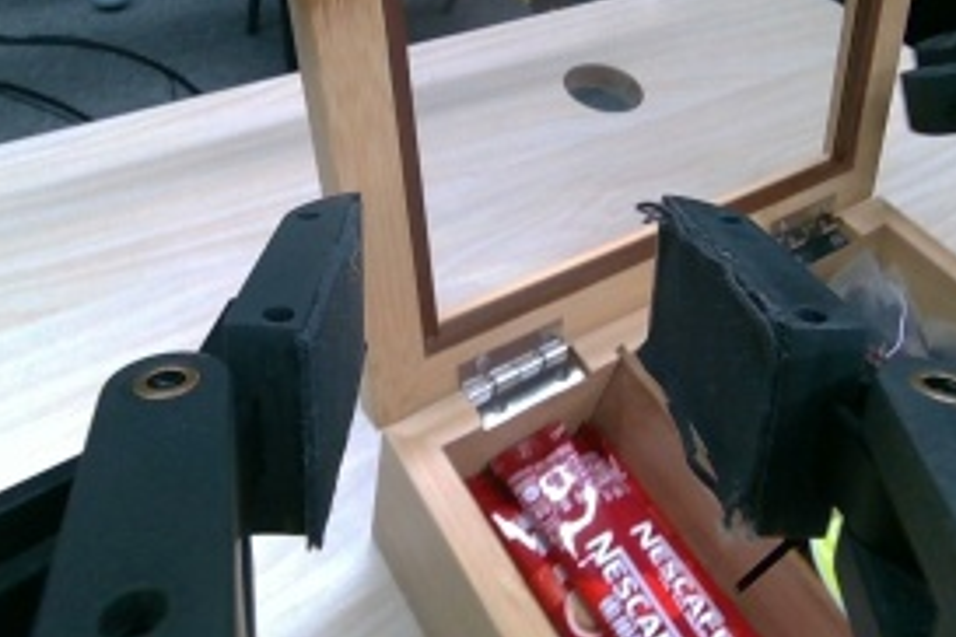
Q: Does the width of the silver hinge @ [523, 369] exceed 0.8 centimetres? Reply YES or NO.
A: YES
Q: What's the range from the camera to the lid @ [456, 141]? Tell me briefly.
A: About 20.5 centimetres from the camera.
